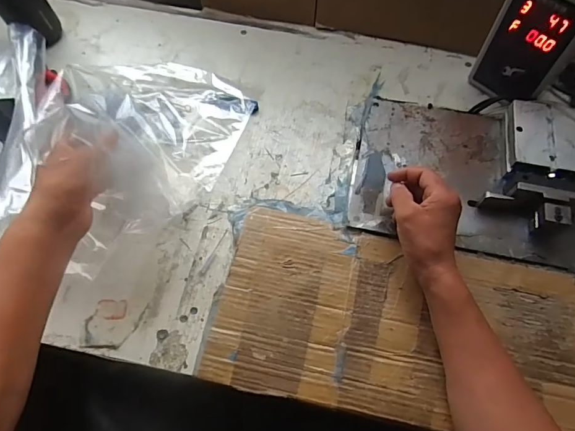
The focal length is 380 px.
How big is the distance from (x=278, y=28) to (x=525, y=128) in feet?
1.456

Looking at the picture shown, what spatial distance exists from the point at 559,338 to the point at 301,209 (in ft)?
1.143

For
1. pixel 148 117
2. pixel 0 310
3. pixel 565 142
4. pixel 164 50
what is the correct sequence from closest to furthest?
pixel 0 310, pixel 565 142, pixel 148 117, pixel 164 50

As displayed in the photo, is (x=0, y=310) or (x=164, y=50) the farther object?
(x=164, y=50)

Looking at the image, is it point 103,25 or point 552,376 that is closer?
point 552,376

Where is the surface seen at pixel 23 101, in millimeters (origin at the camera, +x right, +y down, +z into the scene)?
(-388, -167, 580)

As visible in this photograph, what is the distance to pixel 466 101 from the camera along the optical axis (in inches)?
23.19

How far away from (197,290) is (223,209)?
11.6 cm

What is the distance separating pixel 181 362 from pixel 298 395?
0.139 m

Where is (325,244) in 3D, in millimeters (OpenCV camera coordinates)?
(49, 38, 489)

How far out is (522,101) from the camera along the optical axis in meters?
0.531

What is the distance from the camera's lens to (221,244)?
0.499 metres

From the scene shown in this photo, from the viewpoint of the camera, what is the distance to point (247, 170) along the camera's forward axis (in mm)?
552

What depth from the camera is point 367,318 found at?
1.457 ft

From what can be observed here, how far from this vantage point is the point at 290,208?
20.39 inches

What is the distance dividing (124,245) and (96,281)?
0.054m

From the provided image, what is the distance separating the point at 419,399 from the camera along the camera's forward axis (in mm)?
405

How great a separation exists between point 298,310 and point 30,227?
0.934 ft

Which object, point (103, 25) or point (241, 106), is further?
point (103, 25)

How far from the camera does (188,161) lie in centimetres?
55.7

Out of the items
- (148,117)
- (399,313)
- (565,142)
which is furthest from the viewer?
(148,117)

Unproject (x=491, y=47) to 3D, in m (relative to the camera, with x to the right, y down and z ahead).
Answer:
(0.298, -0.246, 0.546)

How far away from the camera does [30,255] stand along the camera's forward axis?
34.6 cm
